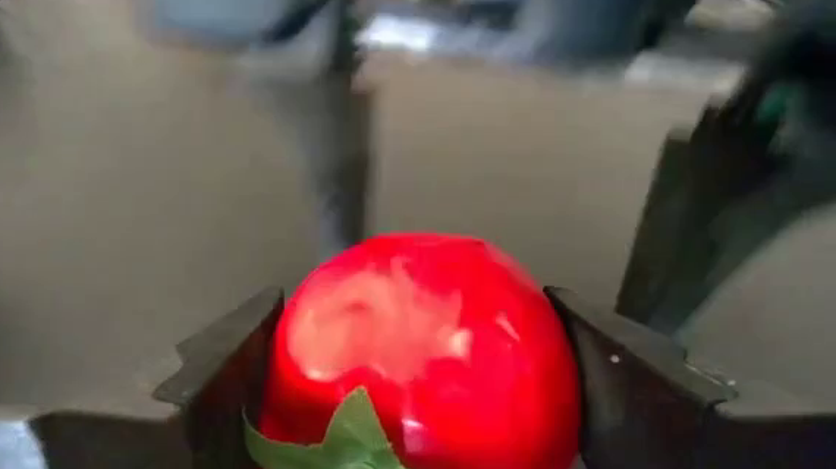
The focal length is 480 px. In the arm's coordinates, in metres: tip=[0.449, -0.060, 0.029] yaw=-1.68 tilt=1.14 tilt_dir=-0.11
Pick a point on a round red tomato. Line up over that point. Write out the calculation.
Round red tomato: at (418, 361)
Going straight down, the gripper lands at: (414, 309)
Gap right in the image ≈ -0.002 m
Gap up in the image ≈ -0.027 m
Image right, in the arm's axes = (cos(yaw), sin(yaw)) = (cos(-1.68), sin(-1.68)) = (-0.109, -0.994)
Image up, in the arm's axes = (-sin(yaw), cos(yaw)) = (0.994, -0.109)
Move = gap right × image right + gap up × image up = -0.002 × (-0.109, -0.994) + (-0.027) × (0.994, -0.109) = (-0.027, 0.005) m
Target = tip + move = (0.449, -0.060) + (-0.027, 0.005) = (0.422, -0.055) m
Distance to move = √((-0.027)² + 0.005²) = 0.027 m
Lined up before moving (within 0.02 m)? 0.027 ≥ 0.02, so no
